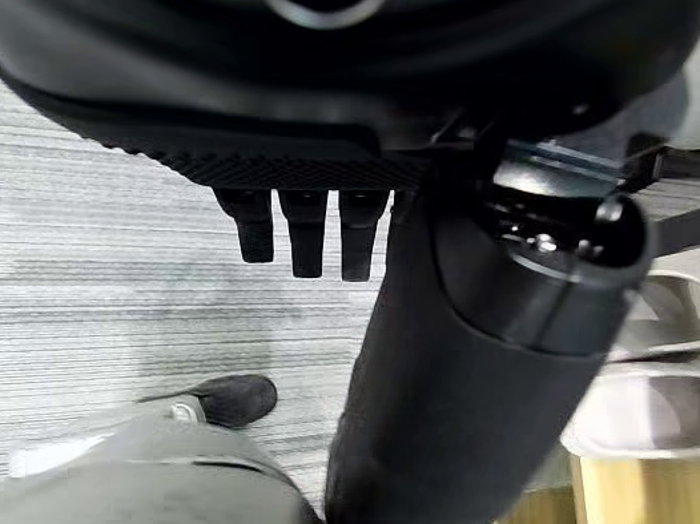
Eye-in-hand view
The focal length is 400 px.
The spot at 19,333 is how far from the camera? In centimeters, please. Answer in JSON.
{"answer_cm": 47}
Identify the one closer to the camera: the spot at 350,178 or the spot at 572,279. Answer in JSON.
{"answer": "spot at 572,279"}
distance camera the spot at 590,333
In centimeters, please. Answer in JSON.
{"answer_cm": 5}
